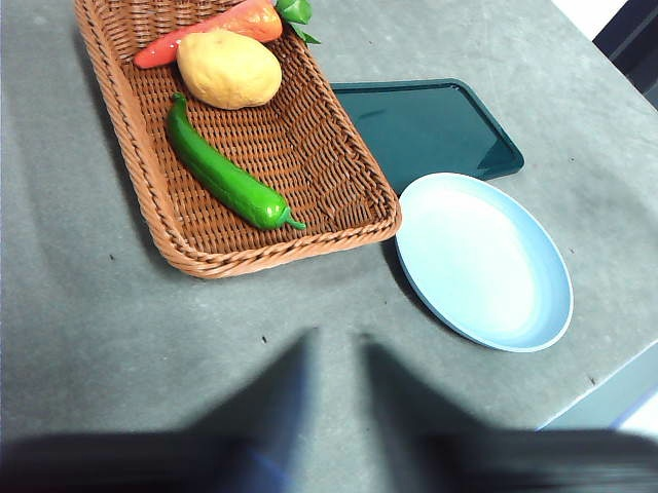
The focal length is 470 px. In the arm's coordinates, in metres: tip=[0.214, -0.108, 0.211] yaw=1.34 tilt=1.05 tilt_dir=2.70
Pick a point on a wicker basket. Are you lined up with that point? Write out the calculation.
Wicker basket: pixel (153, 200)
Spot straight below the gripper: (224, 484)
Gap right in the picture ~ -0.076 m
Gap up in the picture ~ 0.142 m
Picture right, in the arm's axes = (cos(yaw), sin(yaw)) = (cos(1.34), sin(1.34)) = (0.229, 0.973)
Picture up, in the arm's axes = (-sin(yaw), cos(yaw)) = (-0.973, 0.229)
Move = gap right * picture right + gap up * picture up = -0.076 * (0.229, 0.973) + 0.142 * (-0.973, 0.229) = (-0.156, -0.041) m
Goal = tip + move = (0.214, -0.108) + (-0.156, -0.041) = (0.058, -0.149) m
Distance to move = sqrt((-0.156)**2 + (-0.041)**2) = 0.161 m
Lined up (within 0.02 m)? 0.161 >= 0.02, so no
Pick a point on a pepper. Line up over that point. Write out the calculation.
Pepper: pixel (220, 177)
Spot straight below the gripper: (224, 484)
Gap right in the picture ~ -0.039 m
Gap up in the picture ~ 0.202 m
Picture right, in the arm's axes = (cos(yaw), sin(yaw)) = (cos(1.34), sin(1.34)) = (0.229, 0.973)
Picture up, in the arm's axes = (-sin(yaw), cos(yaw)) = (-0.973, 0.229)
Move = gap right * picture right + gap up * picture up = -0.039 * (0.229, 0.973) + 0.202 * (-0.973, 0.229) = (-0.205, 0.008) m
Goal = tip + move = (0.214, -0.108) + (-0.205, 0.008) = (0.009, -0.100) m
Distance to move = sqrt((-0.205)**2 + 0.008**2) = 0.205 m
Lined up already (within 0.02 m)? 0.205 >= 0.02, so no
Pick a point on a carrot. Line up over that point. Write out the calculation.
Carrot: pixel (242, 20)
Spot straight below the gripper: (224, 484)
Gap right in the picture ~ -0.048 m, after correcting for the viewing angle (in raw pixels, the point is right of the landing spot)
Gap up in the picture ~ 0.363 m
Picture right, in the arm's axes = (cos(yaw), sin(yaw)) = (cos(1.34), sin(1.34)) = (0.229, 0.973)
Picture up, in the arm's axes = (-sin(yaw), cos(yaw)) = (-0.973, 0.229)
Move = gap right * picture right + gap up * picture up = -0.048 * (0.229, 0.973) + 0.363 * (-0.973, 0.229) = (-0.364, 0.036) m
Goal = tip + move = (0.214, -0.108) + (-0.364, 0.036) = (-0.150, -0.072) m
Distance to move = sqrt((-0.364)**2 + 0.036**2) = 0.366 m
Lined up already (within 0.02 m)? 0.366 >= 0.02, so no
